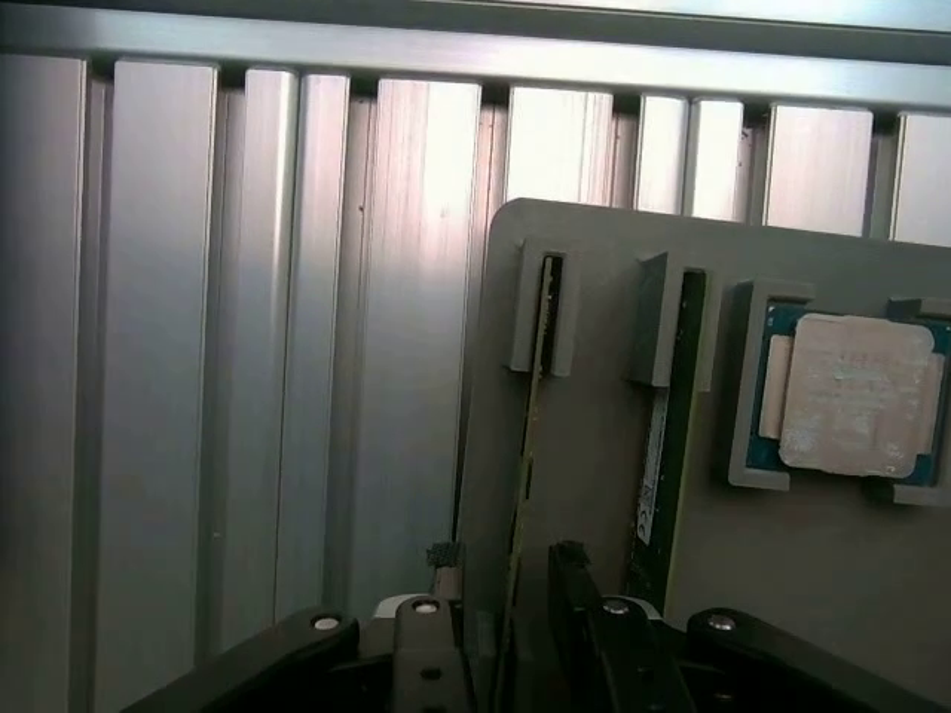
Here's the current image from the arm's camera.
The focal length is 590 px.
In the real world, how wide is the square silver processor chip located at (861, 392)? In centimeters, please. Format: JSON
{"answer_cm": 4.3}

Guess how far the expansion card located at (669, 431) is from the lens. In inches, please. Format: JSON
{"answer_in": 6.1}

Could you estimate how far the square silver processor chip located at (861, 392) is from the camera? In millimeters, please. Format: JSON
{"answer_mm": 159}

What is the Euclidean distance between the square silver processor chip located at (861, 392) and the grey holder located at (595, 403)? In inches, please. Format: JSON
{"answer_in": 2.8}

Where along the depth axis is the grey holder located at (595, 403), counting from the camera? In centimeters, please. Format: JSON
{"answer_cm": 17.2}

